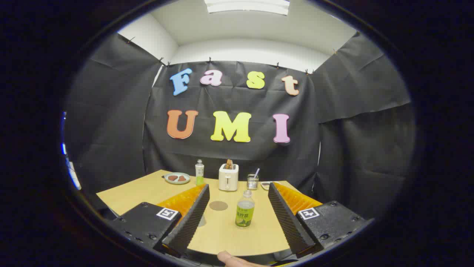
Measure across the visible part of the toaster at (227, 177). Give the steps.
Actual size ≈ 12.3 cm
Edge pixels: (218, 177), (238, 177)
Size in the image = 238 − 218 = 20 px
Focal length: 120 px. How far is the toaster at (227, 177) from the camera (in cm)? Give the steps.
Depth = focal length × actual size / size in the image = 120 × 12.3 / 20 = 73.8 cm
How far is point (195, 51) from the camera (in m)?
1.165
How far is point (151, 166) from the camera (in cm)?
92.4
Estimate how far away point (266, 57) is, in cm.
115.0
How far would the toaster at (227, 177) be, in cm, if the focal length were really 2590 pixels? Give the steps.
Depth = focal length × actual size / size in the image = 2590 × 12.3 / 20 = 1592.9 cm
